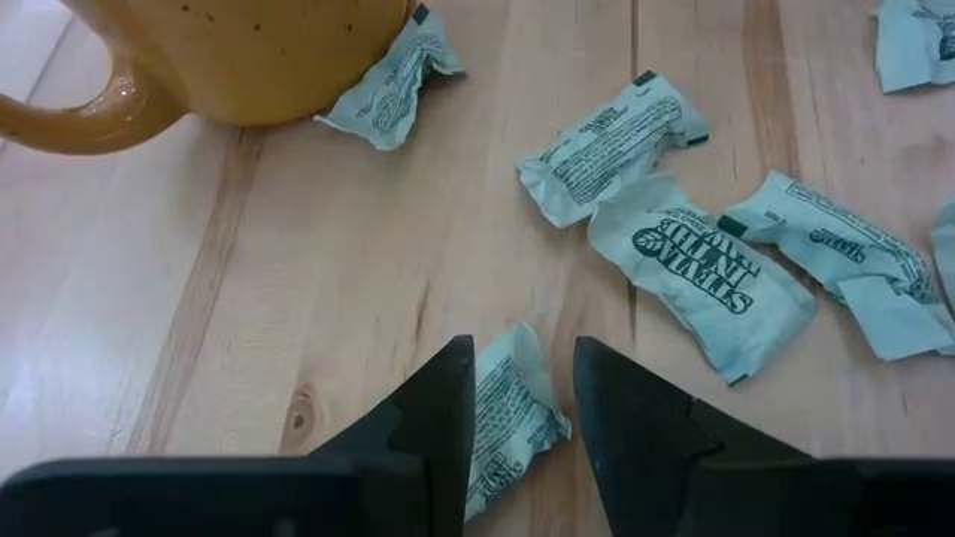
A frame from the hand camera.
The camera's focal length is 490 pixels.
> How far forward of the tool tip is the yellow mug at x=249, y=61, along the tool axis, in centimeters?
5.2 centimeters
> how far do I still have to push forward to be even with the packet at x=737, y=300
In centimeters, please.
0.9 centimeters
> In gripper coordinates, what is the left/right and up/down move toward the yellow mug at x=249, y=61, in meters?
left 0.076 meters, up 0.065 meters
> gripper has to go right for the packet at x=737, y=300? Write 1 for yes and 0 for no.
1
